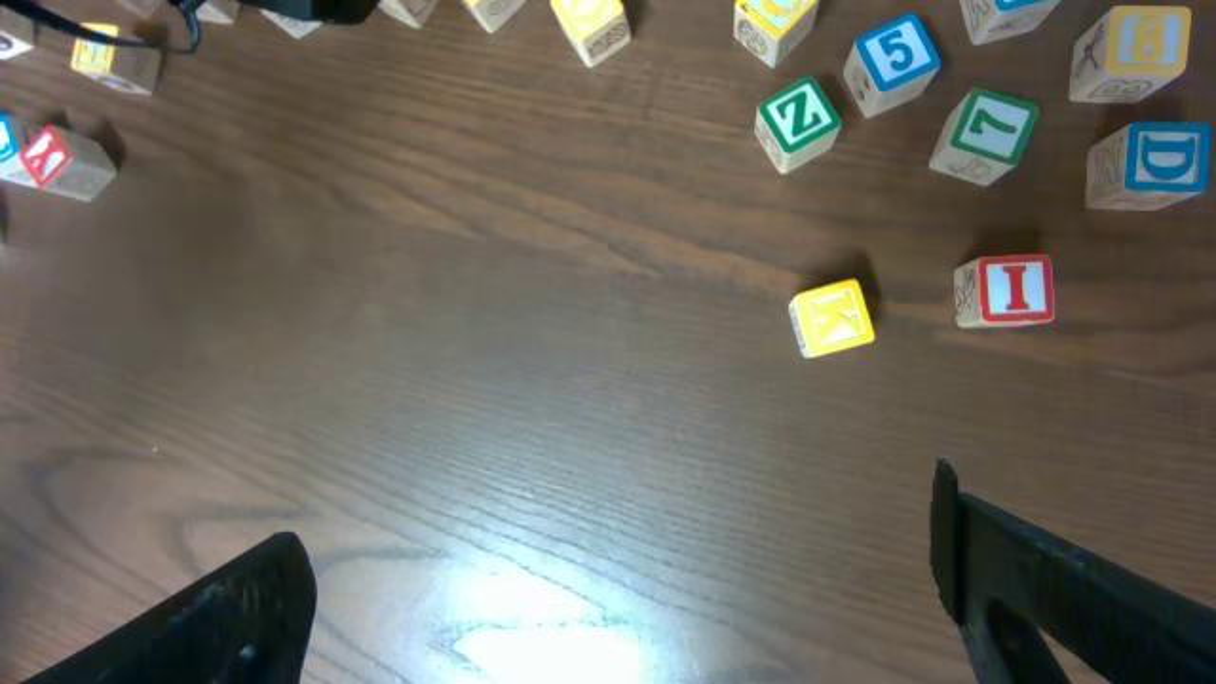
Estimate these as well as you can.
(1) How far is it from the yellow block at pixel [90, 54] over to the blue-lettered block at pixel [893, 65] (cm)? Reply in plain English.
Solution: It comes to 46.5 cm.
(2) Would a 2 cm slot accommodate the yellow cube at pixel [833, 329] widthwise?
Solution: No
(3) From this vantage point, how far off is the blue-lettered block at pixel [893, 65] (cm)? Reply in plain English.
Solution: I'd say 28.7 cm.
(4) Estimate how far from the lens the yellow cube at pixel [833, 329] is. In cm, please. Reply in plain English.
Solution: Looks like 28.9 cm.
(5) distance camera the yellow block at pixel [90, 54]
In cm, please. Reply in plain English.
Solution: 37.8 cm, roughly.
